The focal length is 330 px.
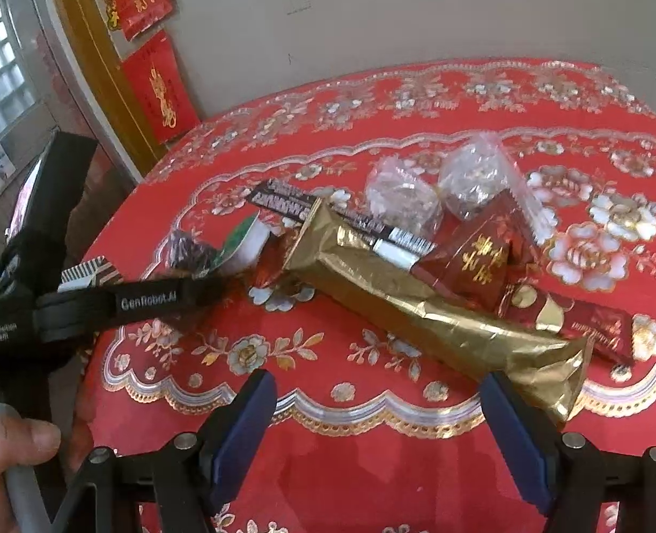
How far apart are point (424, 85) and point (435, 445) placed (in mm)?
456

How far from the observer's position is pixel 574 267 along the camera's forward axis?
0.16 m

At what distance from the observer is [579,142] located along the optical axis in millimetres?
235

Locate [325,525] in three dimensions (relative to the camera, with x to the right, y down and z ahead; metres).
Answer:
(-0.006, 0.119, 0.119)

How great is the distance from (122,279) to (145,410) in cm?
17.6

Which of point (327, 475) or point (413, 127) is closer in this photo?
point (327, 475)

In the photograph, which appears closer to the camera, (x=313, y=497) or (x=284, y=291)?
(x=313, y=497)

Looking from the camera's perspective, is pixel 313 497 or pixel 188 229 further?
pixel 188 229

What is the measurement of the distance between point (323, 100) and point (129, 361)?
0.44 metres

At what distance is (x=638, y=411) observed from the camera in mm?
94

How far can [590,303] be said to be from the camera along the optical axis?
13.5 centimetres

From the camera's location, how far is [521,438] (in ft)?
0.22

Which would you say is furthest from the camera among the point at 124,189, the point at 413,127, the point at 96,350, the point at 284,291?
the point at 124,189

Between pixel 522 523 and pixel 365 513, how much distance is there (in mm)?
71

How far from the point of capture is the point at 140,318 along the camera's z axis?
12.8 centimetres

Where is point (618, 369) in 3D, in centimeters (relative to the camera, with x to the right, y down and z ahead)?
(14.5, 5.1, 11.2)

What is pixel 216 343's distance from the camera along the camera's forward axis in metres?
0.21

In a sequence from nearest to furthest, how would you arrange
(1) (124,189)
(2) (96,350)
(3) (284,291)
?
(3) (284,291)
(2) (96,350)
(1) (124,189)

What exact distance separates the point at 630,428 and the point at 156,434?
0.907 feet

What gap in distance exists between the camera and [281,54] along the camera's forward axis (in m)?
0.55

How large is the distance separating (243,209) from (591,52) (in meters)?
0.65

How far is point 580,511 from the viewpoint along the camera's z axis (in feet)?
0.12

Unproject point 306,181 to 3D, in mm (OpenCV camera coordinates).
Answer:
(-23, -82, 313)
